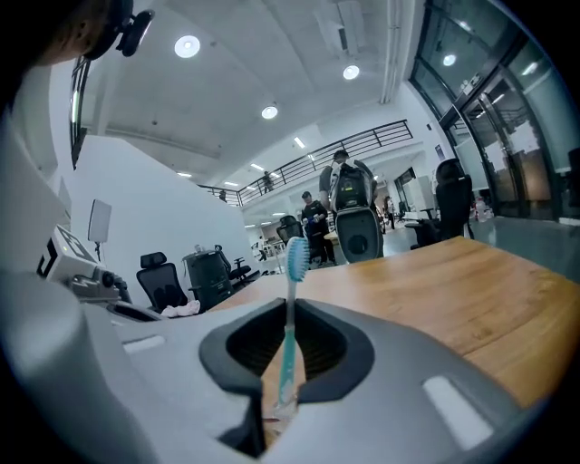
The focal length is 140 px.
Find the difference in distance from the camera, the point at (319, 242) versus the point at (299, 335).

2.23 m

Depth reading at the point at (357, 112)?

3.91 m

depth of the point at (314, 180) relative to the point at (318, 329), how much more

4.65 m

